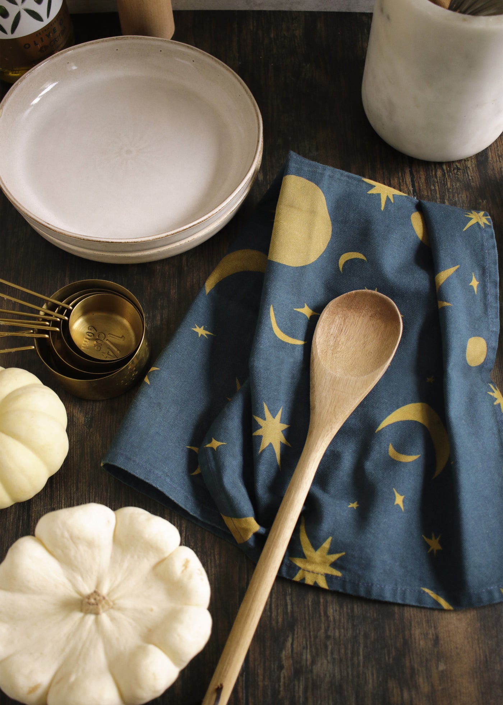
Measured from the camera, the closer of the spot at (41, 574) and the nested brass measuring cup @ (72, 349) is the spot at (41, 574).
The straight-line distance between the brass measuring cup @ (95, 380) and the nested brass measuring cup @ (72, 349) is 3 cm.
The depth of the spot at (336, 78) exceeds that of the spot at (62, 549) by 24 cm.
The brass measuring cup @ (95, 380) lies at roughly 54 cm from the camera.
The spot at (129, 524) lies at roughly 47 cm from the camera.
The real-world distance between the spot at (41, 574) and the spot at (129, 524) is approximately 6 cm.
